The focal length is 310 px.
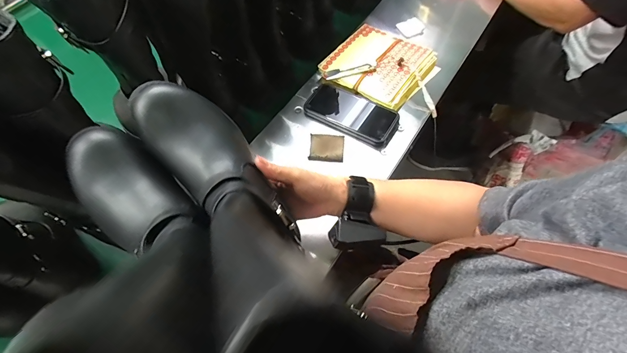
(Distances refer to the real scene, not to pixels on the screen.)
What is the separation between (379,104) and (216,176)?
0.376 m

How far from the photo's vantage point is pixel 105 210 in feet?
0.985

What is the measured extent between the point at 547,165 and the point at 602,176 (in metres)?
1.005

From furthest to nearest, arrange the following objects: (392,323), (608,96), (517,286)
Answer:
(608,96) > (392,323) > (517,286)

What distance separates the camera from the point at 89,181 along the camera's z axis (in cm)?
29.9

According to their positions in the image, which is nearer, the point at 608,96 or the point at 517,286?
the point at 517,286

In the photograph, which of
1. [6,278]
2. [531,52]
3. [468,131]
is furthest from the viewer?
[468,131]

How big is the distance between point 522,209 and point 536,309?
15.0 centimetres

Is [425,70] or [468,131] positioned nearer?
[425,70]

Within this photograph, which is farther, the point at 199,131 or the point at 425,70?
the point at 425,70

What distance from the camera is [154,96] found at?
1.009ft

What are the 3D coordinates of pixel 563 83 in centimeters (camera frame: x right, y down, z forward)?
(65.8, -24.5, 82.4)

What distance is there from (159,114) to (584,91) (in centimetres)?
102.0

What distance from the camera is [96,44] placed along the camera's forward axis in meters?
0.346

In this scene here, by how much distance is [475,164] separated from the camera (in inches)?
51.48

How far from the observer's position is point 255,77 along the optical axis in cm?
57.7

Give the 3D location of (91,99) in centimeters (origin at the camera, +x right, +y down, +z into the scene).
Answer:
(-47.4, -16.5, 66.8)

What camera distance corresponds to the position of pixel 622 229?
193 mm

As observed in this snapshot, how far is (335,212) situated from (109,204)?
0.253 metres

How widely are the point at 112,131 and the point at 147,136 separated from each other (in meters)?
0.035

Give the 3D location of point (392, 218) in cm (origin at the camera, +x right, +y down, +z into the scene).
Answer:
(10.3, 5.5, 41.1)

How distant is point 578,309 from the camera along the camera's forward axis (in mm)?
181

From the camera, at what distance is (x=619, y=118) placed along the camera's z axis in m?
0.836
